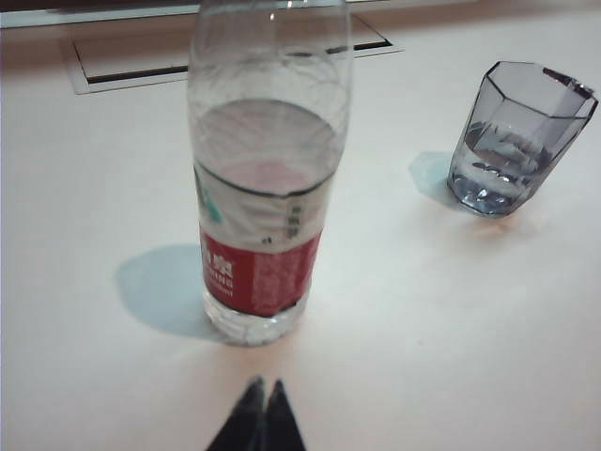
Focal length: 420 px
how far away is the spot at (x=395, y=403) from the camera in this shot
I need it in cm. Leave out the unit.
24.2

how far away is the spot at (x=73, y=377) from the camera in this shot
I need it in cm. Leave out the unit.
22.9

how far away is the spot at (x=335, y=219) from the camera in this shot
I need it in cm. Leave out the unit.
33.6

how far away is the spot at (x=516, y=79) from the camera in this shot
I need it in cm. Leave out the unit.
33.7

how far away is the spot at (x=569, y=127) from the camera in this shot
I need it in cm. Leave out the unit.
28.5

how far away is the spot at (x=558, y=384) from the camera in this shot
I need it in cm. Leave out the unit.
26.3

